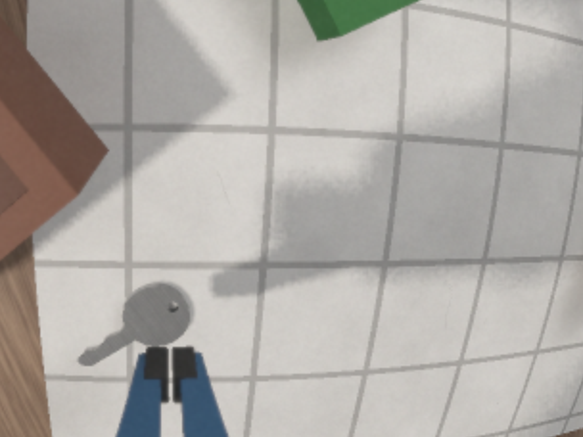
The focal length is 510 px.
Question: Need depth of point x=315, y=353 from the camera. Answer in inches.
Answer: 7.9

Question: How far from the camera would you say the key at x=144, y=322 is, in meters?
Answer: 0.176

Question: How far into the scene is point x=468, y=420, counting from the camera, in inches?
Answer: 9.3

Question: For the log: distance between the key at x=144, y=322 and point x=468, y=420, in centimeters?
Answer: 16.8

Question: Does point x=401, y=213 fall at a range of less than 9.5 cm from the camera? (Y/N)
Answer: N

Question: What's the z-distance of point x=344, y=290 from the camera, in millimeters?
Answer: 196

